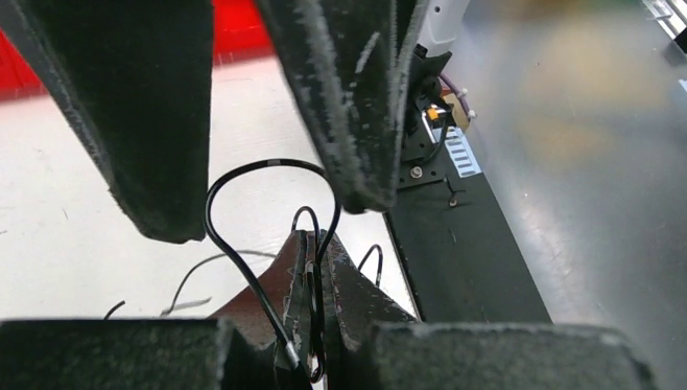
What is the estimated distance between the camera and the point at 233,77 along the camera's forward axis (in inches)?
23.07

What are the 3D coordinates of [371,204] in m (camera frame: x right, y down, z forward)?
(0.005, 0.002, 0.080)

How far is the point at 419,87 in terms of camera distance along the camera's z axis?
0.521 m

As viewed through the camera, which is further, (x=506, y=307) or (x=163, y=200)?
(x=506, y=307)

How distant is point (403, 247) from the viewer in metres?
0.504

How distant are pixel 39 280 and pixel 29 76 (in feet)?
0.820

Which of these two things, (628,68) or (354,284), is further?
(628,68)

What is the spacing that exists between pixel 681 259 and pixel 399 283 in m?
0.330

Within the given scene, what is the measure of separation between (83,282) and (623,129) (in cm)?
68.1

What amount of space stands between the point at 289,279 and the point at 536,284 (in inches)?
18.29

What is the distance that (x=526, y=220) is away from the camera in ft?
1.753

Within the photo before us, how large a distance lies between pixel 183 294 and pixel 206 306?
2.8 centimetres

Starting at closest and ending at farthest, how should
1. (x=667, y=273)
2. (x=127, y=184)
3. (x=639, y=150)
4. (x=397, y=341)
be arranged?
(x=397, y=341), (x=127, y=184), (x=667, y=273), (x=639, y=150)

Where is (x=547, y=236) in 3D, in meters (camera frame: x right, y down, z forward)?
(0.233, 0.048, 0.528)

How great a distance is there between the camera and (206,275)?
0.471 meters

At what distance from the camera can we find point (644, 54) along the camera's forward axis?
67.3 cm

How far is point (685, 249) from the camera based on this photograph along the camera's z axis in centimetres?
53.6

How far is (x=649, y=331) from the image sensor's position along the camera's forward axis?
19.22 inches

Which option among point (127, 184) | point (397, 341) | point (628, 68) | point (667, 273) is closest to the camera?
point (397, 341)

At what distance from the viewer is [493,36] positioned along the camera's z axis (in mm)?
664

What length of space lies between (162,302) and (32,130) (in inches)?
11.00

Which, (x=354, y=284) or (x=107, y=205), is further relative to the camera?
(x=107, y=205)

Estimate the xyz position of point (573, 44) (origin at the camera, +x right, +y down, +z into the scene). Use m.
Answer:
(0.336, -0.220, 0.669)
